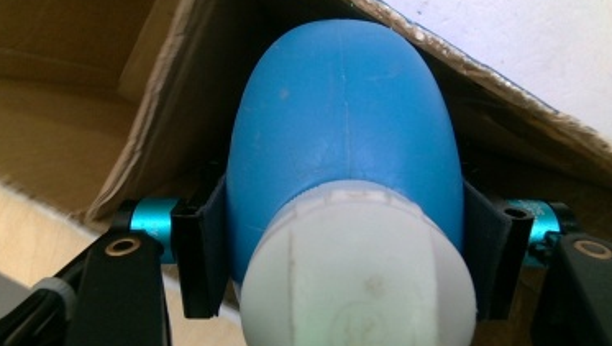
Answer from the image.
The white cap seen at (x=358, y=291) vs point (x=580, y=145): is the first one nearer the camera? (Y/N)
Answer 'skip' if you can't see it.
=> Y
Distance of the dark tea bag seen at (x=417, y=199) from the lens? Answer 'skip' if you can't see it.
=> skip
Estimate the distance between the camera and point (x=255, y=232).
=> 8.0 cm.
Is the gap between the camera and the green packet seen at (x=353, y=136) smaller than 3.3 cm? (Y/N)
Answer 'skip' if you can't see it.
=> skip
